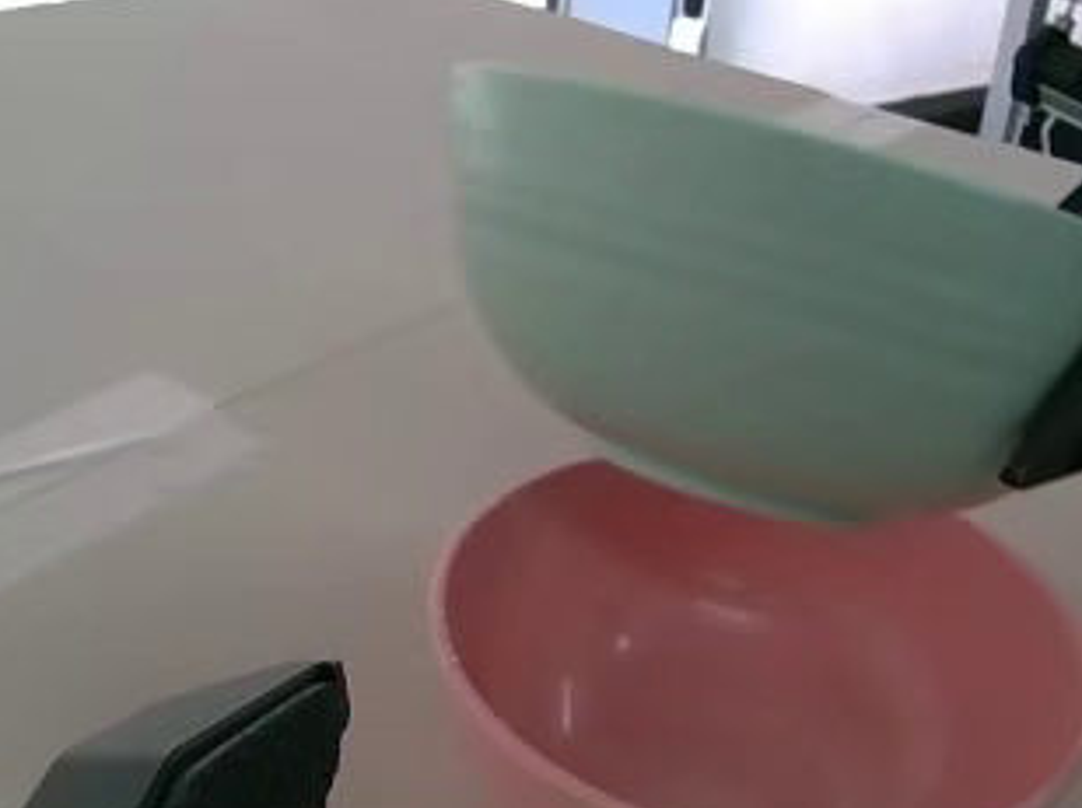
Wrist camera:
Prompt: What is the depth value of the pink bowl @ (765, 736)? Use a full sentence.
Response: The photo places the pink bowl @ (765, 736) at a depth of 320 mm.

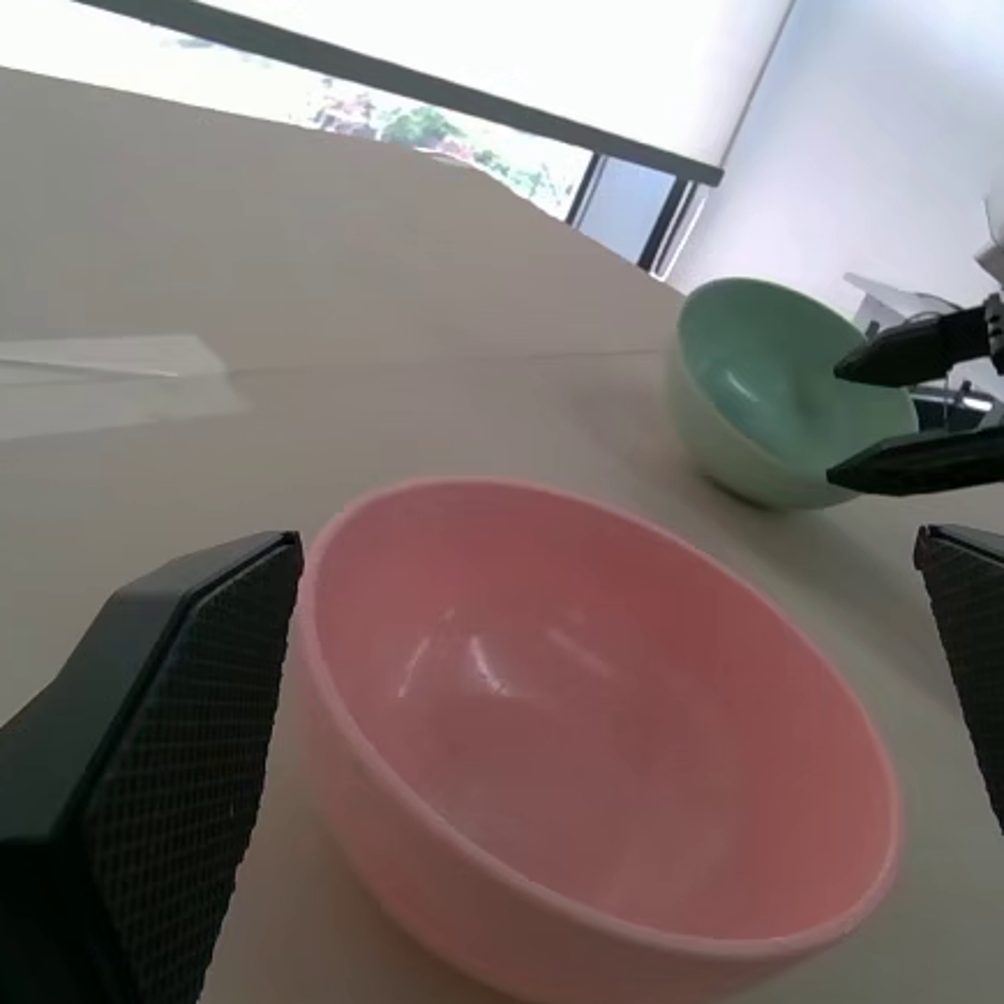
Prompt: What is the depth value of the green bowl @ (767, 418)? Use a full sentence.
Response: The photo places the green bowl @ (767, 418) at a depth of 495 mm.

